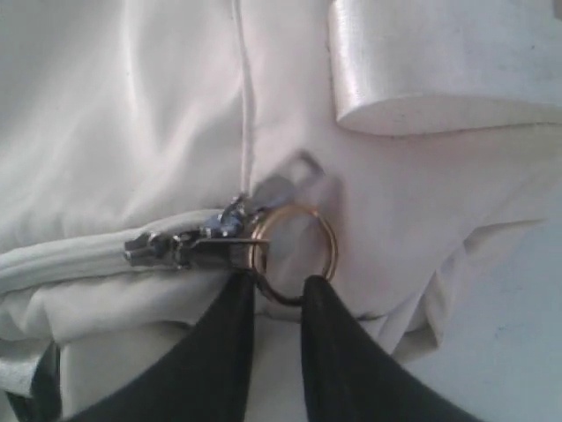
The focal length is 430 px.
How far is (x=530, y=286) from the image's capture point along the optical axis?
0.234 m

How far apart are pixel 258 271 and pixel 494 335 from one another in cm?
17.7

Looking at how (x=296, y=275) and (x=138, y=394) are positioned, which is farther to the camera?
(x=296, y=275)

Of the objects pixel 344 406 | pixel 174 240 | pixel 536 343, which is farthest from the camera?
pixel 536 343

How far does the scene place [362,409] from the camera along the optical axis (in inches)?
2.49

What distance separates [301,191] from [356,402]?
0.072m

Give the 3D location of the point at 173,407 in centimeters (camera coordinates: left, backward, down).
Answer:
(1.5, -6.2, 2.7)

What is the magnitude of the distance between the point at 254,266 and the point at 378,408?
0.061 meters

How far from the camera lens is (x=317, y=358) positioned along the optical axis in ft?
0.298

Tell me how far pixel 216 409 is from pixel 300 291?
7.0cm

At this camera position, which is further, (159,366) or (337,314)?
(337,314)

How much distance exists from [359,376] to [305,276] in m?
0.059

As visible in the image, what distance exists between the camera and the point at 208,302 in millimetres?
122

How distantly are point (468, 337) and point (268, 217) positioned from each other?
0.176 meters

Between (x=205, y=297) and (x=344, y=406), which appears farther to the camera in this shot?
(x=205, y=297)

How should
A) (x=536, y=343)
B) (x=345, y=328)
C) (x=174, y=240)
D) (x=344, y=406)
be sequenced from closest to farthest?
(x=344, y=406) → (x=345, y=328) → (x=174, y=240) → (x=536, y=343)

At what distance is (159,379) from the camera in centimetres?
7.0

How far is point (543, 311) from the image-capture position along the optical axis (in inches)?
9.07

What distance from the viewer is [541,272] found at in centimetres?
23.2

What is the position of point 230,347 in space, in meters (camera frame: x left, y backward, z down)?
(0.009, -0.082, 0.025)

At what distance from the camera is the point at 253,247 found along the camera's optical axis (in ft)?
0.389

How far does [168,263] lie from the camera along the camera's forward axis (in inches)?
4.72

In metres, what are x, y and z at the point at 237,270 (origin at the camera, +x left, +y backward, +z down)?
(0.012, -0.119, 0.016)
